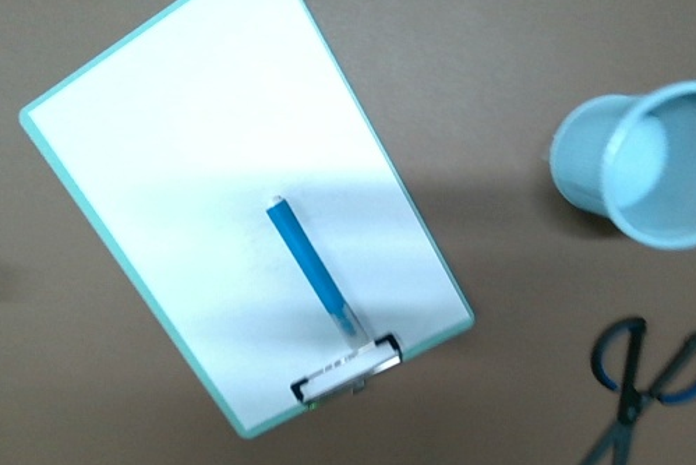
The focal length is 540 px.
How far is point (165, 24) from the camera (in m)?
0.375
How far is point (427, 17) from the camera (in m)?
0.368
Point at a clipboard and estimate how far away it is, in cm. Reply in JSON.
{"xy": [222, 109], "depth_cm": 38.8}
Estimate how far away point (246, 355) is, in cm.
44.1
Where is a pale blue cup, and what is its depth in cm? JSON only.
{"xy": [671, 161], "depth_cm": 37.1}
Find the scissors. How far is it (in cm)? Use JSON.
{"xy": [636, 401], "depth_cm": 43.9}
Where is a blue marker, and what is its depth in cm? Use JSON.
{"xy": [281, 212], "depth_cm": 39.5}
